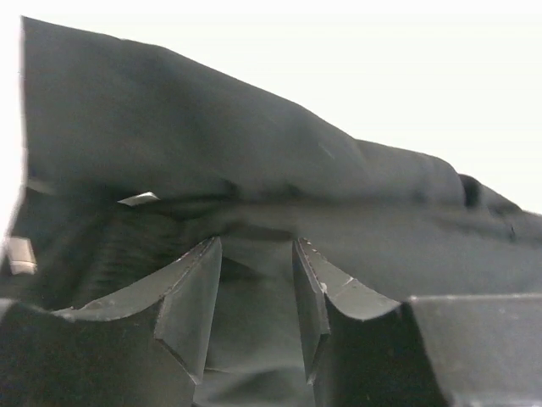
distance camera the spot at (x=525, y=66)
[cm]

About 22.5 centimeters.

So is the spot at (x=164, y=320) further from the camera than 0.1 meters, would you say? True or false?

False.

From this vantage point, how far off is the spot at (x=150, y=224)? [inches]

About 6.2 inches.

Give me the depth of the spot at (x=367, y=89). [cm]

About 17.8 centimeters.

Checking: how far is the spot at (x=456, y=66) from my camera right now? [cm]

About 19.9 centimeters.

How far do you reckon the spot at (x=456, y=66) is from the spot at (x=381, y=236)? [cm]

About 11.3 centimeters.

